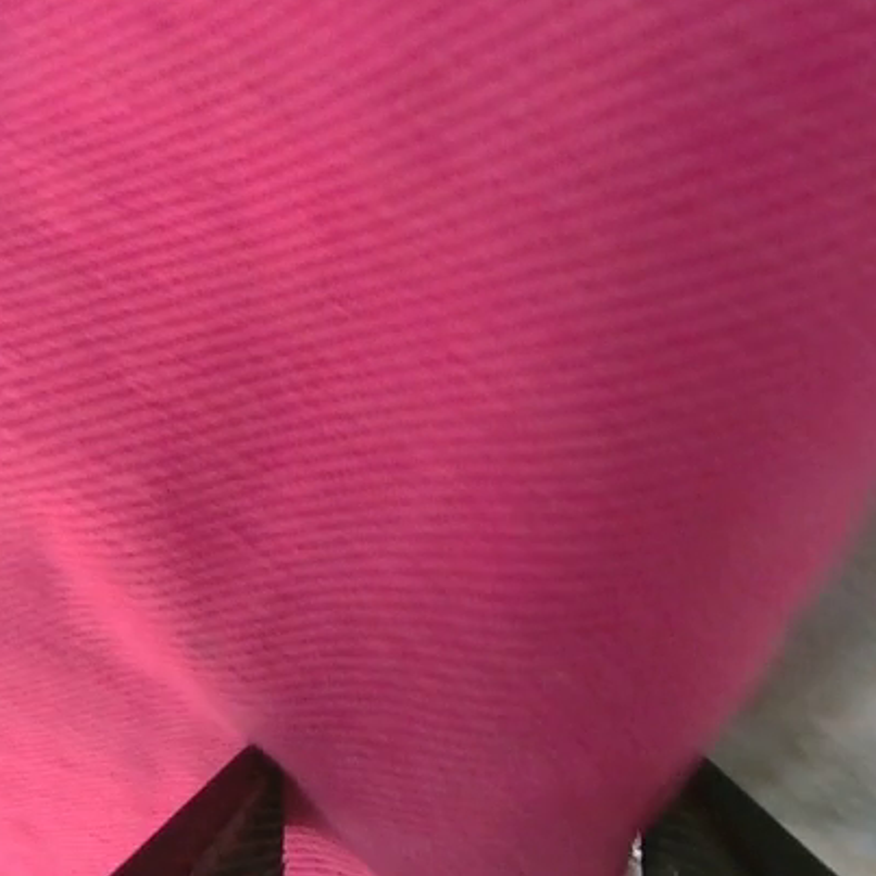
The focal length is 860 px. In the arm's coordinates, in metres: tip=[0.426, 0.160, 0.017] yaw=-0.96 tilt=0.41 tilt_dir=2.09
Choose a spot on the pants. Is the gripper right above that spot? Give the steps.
Pants: pixel (285, 385)
Where the gripper would land: (462, 787)
Error right in the image ≈ -0.017 m
Error up in the image ≈ 0.045 m
Image right, in the arm's axes = (cos(yaw), sin(yaw)) = (cos(-0.96), sin(-0.96)) = (0.574, -0.819)
Image up, in the arm's axes = (-sin(yaw), cos(yaw)) = (0.819, 0.574)
Move = error right × image right + error up × image up = -0.017 × (0.574, -0.819) + 0.045 × (0.819, 0.574) = (0.027, 0.040) m
Target = tip + move = (0.426, 0.160) + (0.027, 0.040) = (0.453, 0.200) m
Distance to move = √(0.027² + 0.040²) = 0.048 m
Lined up (within 0.02 m)? 0.048 ≥ 0.02, so no
